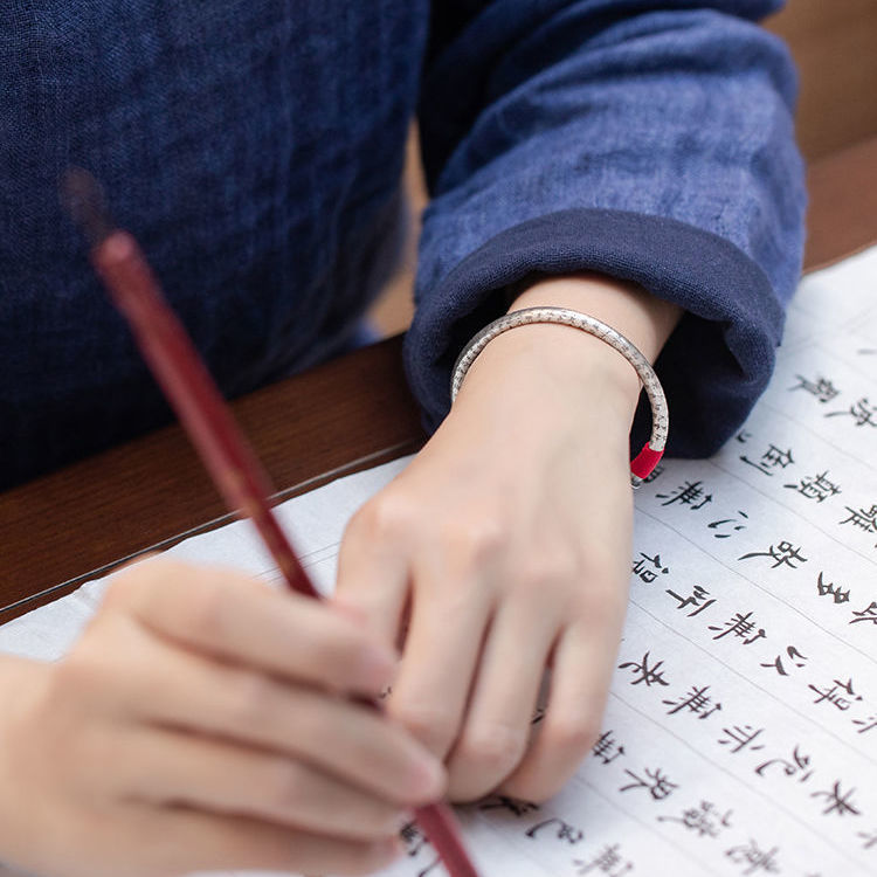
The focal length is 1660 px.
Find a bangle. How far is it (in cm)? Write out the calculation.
Pixel: (612, 340)
Edge pixels: (492, 322), (668, 420)
Size in pixels = √((668 − 492)² + (420 − 322)²) = 201 px
True size ≈ 5.9 cm
Distance from the camera = focal length × true size ÷ size in pixels = 1660 × 5.9 ÷ 201 = 48.7 cm
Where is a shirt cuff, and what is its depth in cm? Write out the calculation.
Pixel: (650, 261)
Edge pixels: (422, 292), (780, 335)
Size in pixels = √((780 − 422)² + (335 − 292)²) = 361 px
True size ≈ 10.9 cm
Distance from the camera = focal length × true size ÷ size in pixels = 1660 × 10.9 ÷ 361 = 50.1 cm
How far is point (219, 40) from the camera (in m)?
0.560
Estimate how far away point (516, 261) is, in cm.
49.3
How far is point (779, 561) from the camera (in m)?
0.470
